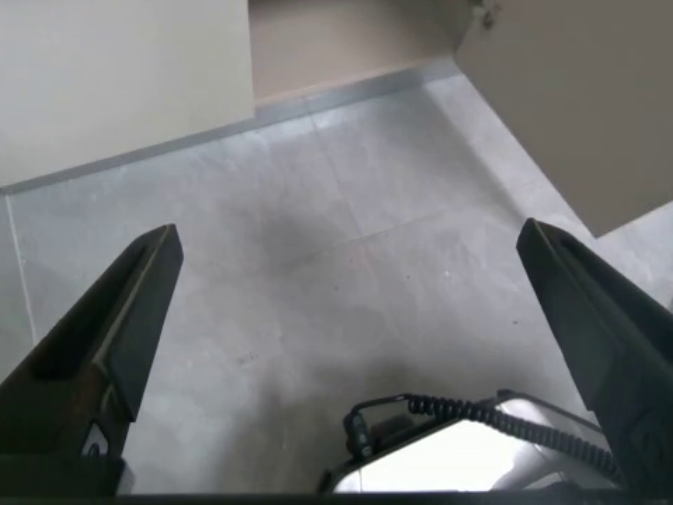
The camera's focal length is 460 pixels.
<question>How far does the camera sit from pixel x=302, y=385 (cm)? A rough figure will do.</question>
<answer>I'd estimate 69 cm.</answer>
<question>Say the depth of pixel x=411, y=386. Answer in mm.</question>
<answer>The depth is 722 mm.</answer>
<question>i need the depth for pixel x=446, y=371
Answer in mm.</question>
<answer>Maybe 740 mm.</answer>
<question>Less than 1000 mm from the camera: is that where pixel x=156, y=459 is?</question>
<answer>Yes</answer>
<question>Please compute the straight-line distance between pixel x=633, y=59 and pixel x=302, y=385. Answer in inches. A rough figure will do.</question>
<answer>roughly 23 in</answer>
